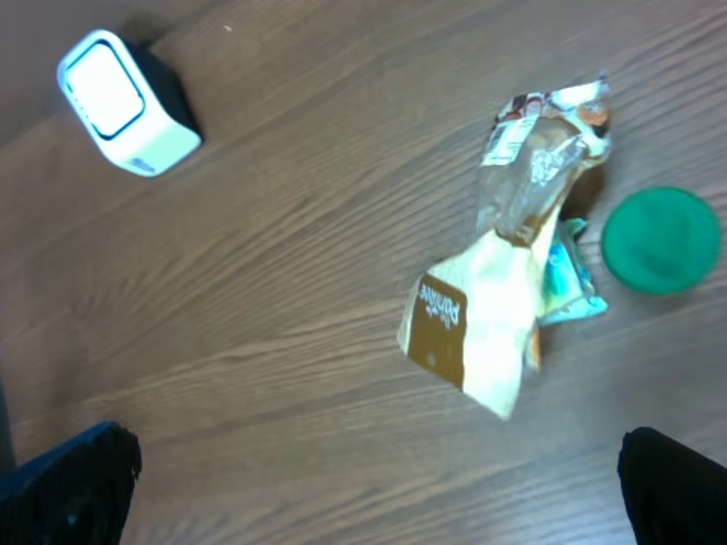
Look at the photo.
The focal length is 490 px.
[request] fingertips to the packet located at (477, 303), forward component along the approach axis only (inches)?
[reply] 7.8 inches.
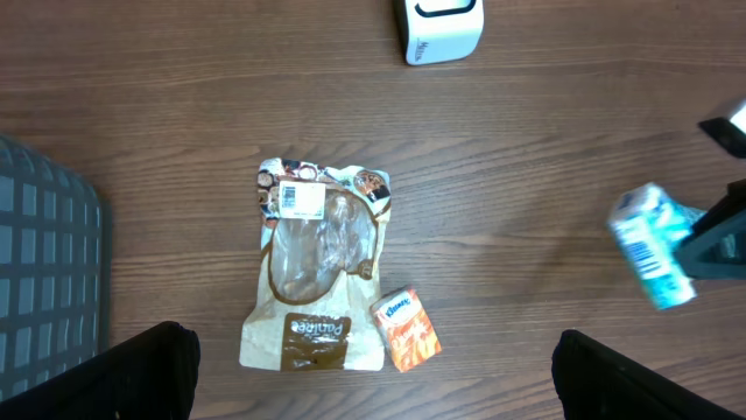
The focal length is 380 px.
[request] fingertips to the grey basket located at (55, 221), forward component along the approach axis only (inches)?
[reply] 8.1 inches.
